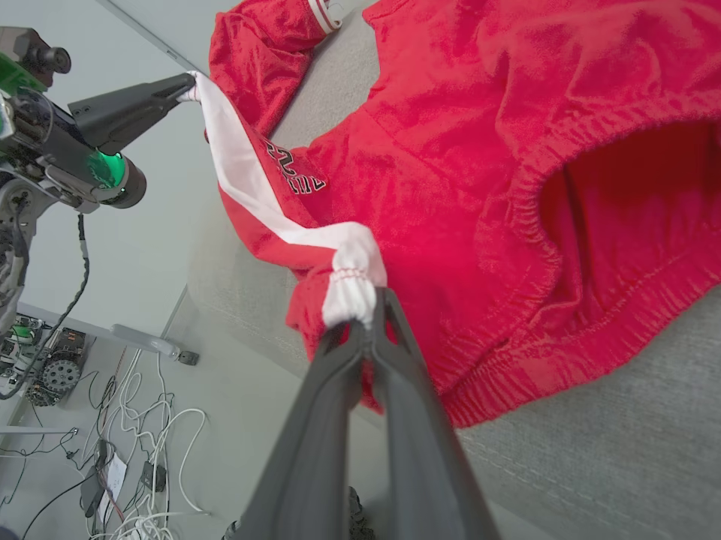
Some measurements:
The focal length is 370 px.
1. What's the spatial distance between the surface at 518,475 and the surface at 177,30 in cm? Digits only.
133.1
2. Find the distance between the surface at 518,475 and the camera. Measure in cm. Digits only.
17.0
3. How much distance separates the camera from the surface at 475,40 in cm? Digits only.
21.1
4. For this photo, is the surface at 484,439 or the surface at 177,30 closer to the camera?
surface at 484,439
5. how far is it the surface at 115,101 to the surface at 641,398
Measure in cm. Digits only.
32.0
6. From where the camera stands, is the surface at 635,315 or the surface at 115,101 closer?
surface at 635,315
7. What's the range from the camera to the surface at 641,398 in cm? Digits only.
12.8
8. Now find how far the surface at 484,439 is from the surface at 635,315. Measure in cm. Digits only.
9.2
